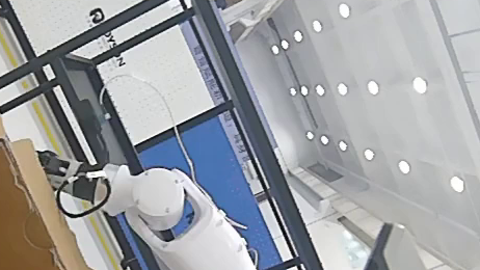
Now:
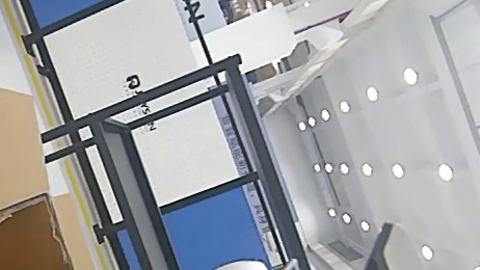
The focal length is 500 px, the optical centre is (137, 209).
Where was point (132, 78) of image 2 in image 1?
[95, 12]
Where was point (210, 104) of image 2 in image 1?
[177, 31]
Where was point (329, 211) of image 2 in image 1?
[307, 134]
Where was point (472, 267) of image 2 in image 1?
[448, 177]
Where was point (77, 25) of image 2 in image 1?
out of view
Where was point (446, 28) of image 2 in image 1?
out of view
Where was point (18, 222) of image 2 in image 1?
out of view
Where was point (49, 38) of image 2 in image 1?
out of view
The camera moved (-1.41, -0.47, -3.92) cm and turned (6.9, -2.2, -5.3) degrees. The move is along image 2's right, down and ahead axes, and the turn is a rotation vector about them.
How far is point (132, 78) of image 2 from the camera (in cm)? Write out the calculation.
Match in image 1: (95, 12)
Lens distortion: small
Corrected for the turn = (95, 12) rotated by (-6.9, 2.2, 5.3) degrees = (130, 77)
Shift in x = 130 - 132 = -2 px, too small to triangulate
Estimated depth: about 323.3 cm
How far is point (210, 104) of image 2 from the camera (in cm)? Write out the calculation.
Match in image 1: (177, 31)
Lens distortion: small
Corrected for the turn = (177, 31) rotated by (-6.9, 2.2, 5.3) degrees = (208, 101)
Shift in y = 101 - 104 = -3 px, too small to triangulate
Estimated depth: about 325.2 cm
